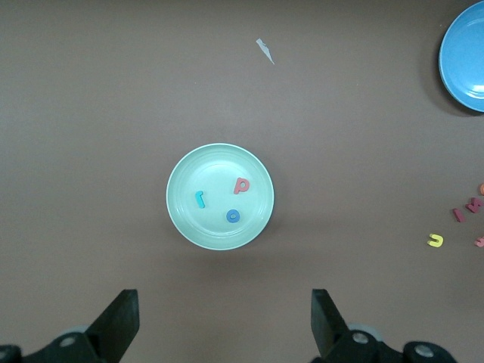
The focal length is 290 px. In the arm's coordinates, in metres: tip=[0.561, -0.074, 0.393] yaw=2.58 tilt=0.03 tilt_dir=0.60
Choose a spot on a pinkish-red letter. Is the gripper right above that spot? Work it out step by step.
Pinkish-red letter: pixel (242, 185)
Going straight down, the gripper lands at: (241, 194)
Gap right in the picture ≈ 0.002 m
Gap up in the picture ≈ 0.015 m
Picture right, in the arm's axes = (cos(yaw), sin(yaw)) = (cos(2.58), sin(2.58)) = (-0.846, 0.533)
Picture up, in the arm's axes = (-sin(yaw), cos(yaw)) = (-0.533, -0.846)
Move = gap right × picture right + gap up × picture up = 0.002 × (-0.846, 0.533) + 0.015 × (-0.533, -0.846) = (-0.010, -0.012) m
Target = tip + move = (0.561, -0.074) + (-0.010, -0.012) = (0.551, -0.086) m
Distance to move = √((-0.010)² + (-0.012)²) = 0.016 m
Lined up (within 0.02 m)? 0.016 < 0.02, so yes
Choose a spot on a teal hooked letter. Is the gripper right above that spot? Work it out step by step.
Teal hooked letter: pixel (200, 199)
Going straight down, the gripper lands at: (241, 194)
Gap right in the picture ≈ -0.077 m
Gap up in the picture ≈ -0.007 m
Picture right, in the arm's axes = (cos(yaw), sin(yaw)) = (cos(2.58), sin(2.58)) = (-0.846, 0.533)
Picture up, in the arm's axes = (-sin(yaw), cos(yaw)) = (-0.533, -0.846)
Move = gap right × picture right + gap up × picture up = -0.077 × (-0.846, 0.533) + (-0.007) × (-0.533, -0.846) = (0.069, -0.035) m
Target = tip + move = (0.561, -0.074) + (0.069, -0.035) = (0.630, -0.109) m
Distance to move = √(0.069² + (-0.035)²) = 0.077 m
Lined up (within 0.02 m)? 0.077 ≥ 0.02, so no
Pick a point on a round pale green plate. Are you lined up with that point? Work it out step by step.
Round pale green plate: pixel (178, 219)
Going straight down, the gripper lands at: (241, 194)
Gap right in the picture ≈ -0.117 m
Gap up in the picture ≈ -0.043 m
Picture right, in the arm's axes = (cos(yaw), sin(yaw)) = (cos(2.58), sin(2.58)) = (-0.846, 0.533)
Picture up, in the arm's axes = (-sin(yaw), cos(yaw)) = (-0.533, -0.846)
Move = gap right × picture right + gap up × picture up = -0.117 × (-0.846, 0.533) + (-0.043) × (-0.533, -0.846) = (0.122, -0.026) m
Target = tip + move = (0.561, -0.074) + (0.122, -0.026) = (0.683, -0.100) m
Distance to move = √(0.122² + (-0.026)²) = 0.125 m
Lined up (within 0.02 m)? 0.125 ≥ 0.02, so no
